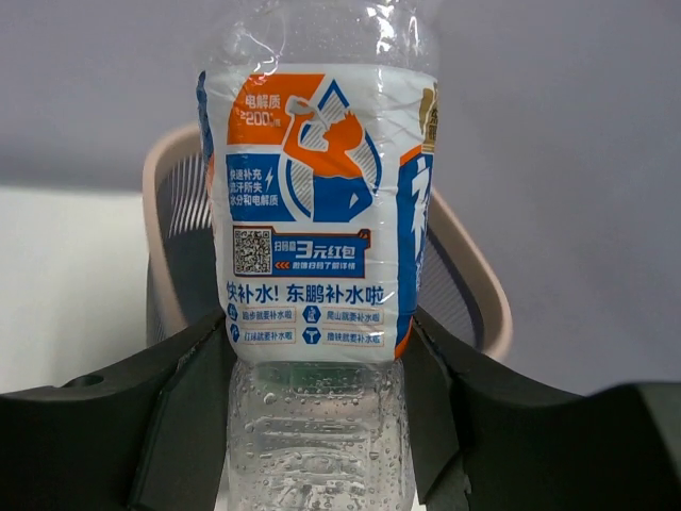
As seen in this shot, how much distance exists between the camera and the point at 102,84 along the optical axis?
0.54 m

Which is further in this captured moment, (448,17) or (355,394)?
(448,17)

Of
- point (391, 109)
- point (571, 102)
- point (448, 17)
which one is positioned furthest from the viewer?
point (448, 17)

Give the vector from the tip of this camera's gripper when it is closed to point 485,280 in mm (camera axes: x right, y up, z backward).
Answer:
(120, 2, -176)

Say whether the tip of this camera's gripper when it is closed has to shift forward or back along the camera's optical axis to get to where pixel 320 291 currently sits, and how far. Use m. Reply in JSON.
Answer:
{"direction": "back", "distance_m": 0.045}

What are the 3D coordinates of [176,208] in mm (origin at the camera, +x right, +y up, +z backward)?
(-135, 44, -341)

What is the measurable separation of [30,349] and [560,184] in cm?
59.4

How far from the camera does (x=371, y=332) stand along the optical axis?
10.7 cm

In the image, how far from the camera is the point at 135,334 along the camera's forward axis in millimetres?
505

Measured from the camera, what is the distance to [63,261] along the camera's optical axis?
1.726 ft

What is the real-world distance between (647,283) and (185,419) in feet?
1.33

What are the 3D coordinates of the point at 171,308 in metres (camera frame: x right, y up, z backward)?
(-0.088, -0.024, -0.216)

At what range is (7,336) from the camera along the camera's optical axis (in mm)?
447

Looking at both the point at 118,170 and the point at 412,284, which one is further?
the point at 118,170

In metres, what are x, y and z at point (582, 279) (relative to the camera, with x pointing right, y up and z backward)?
(0.240, -0.017, -0.410)

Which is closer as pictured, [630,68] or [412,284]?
[412,284]

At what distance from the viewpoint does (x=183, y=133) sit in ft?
1.02

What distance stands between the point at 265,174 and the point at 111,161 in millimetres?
648

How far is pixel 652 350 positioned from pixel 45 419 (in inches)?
17.18

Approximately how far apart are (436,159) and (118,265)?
46.3cm

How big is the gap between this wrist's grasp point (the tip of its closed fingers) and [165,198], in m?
0.21

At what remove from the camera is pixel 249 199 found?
100mm

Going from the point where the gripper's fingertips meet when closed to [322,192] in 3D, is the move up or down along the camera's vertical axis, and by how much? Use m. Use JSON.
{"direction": "up", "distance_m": 0.033}

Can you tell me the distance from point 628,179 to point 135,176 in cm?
66.7

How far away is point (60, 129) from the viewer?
1.876 feet

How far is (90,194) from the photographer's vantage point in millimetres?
609

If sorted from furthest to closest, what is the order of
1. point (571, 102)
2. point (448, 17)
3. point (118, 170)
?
point (118, 170) > point (448, 17) > point (571, 102)
